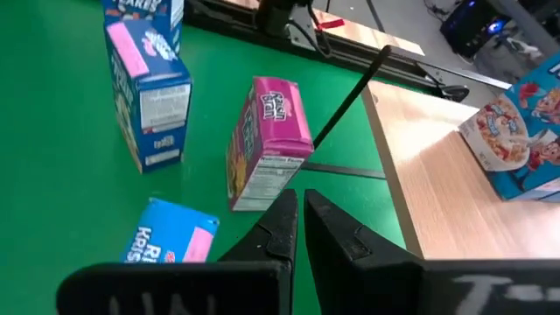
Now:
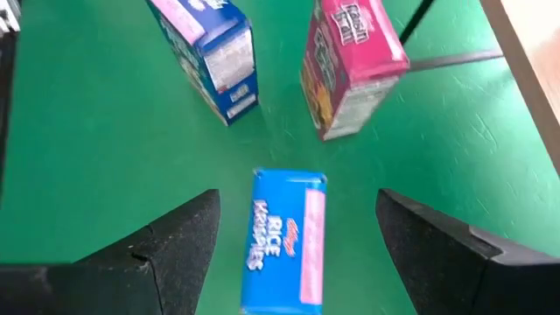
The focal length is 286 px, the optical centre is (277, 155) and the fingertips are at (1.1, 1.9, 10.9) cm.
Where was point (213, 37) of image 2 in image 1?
[155, 78]
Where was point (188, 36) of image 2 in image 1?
[132, 71]
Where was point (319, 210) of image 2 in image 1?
[203, 250]
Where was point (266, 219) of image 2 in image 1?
[145, 245]
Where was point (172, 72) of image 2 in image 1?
[105, 111]
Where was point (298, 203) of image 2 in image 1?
[184, 237]
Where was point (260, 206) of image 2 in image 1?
[143, 232]
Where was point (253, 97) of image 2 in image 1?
[176, 152]
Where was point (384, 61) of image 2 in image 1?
[294, 140]
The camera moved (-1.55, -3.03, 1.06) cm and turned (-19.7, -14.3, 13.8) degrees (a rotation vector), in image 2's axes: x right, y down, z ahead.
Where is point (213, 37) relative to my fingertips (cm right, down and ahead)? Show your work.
Match in image 1: (155, 78)
Lens distortion: small
Without the rotation = (155, 78) rotated by (19.7, 14.3, -13.8) degrees = (194, -3)
Disparity in y = -3 − 37 = -40 px
Pixels from centre = -3 − 155 = -158 px
Depth = (focal length × move down − pixels from centre × move ahead) ÷ disparity = (286 × (-3.03) − (-158) × 1.06) ÷ (-40) = (-866.58 − (-167.48)) ÷ (-40) = -699.1 ÷ (-40) = 17.5 cm
Right of the camera = (x − centre x) × depth ÷ focal length = (213 − 277) × 17.5 ÷ 286 = -3.9 cm
Down from the camera = (y − centre y) × depth ÷ focal length = (37 − 155) × 17.5 ÷ 286 = -7.2 cm
From the fingertips = (right, down, depth) − fingertips = (-3.9, -7.2, 17.5) − (1.1, 1.9, 10.9) = (-5.0, -9.1, 6.6) cm
Between the fingers? no
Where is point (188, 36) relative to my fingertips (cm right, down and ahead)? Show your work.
Match in image 1: (132, 71)
Lens distortion: small
Without the rotation = (132, 71) rotated by (19.7, 14.3, -13.8) degrees = (171, -3)
Disparity in y = -3 − 36 = -39 px
Pixels from centre = -3 − 155 = -158 px
Depth = (focal length × move down − pixels from centre × move ahead) ÷ disparity = (286 × (-3.03) − (-158) × 1.06) ÷ (-39) = (-866.58 − (-167.48)) ÷ (-39) = -699.1 ÷ (-39) = 17.9 cm
Right of the camera = (x − centre x) × depth ÷ focal length = (188 − 277) × 17.9 ÷ 286 = -5.6 cm
Down from the camera = (y − centre y) × depth ÷ focal length = (36 − 155) × 17.9 ÷ 286 = -7.4 cm
From the fingertips = (right, down, depth) − fingertips = (-5.6, -7.4, 17.9) − (1.1, 1.9, 10.9) = (-6.7, -9.3, 7.0) cm
Between the fingers? no
